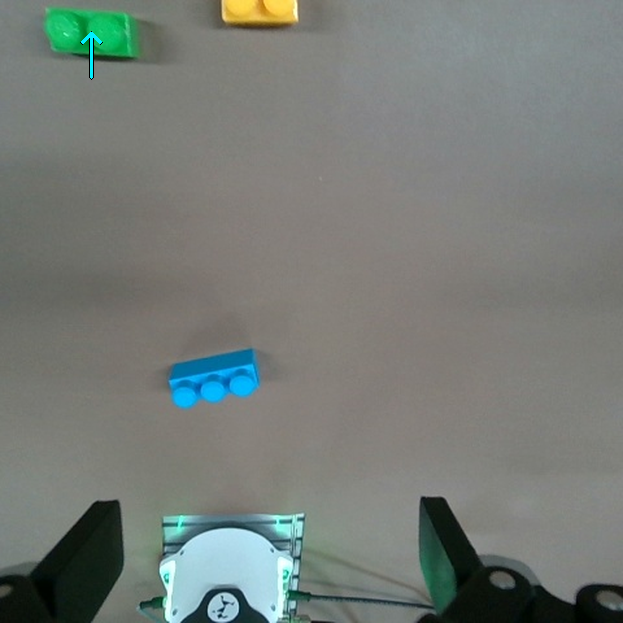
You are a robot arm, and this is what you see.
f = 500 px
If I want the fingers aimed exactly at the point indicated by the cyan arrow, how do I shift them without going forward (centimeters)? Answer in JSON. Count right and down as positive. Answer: {"right_cm": -15.9, "down_cm": -26.5}
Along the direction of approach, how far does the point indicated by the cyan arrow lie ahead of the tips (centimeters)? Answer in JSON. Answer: {"result_cm": 25.3}
